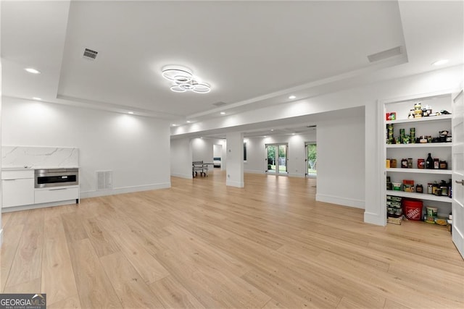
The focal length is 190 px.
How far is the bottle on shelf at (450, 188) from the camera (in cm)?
321.6
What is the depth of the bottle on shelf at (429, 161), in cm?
342.6
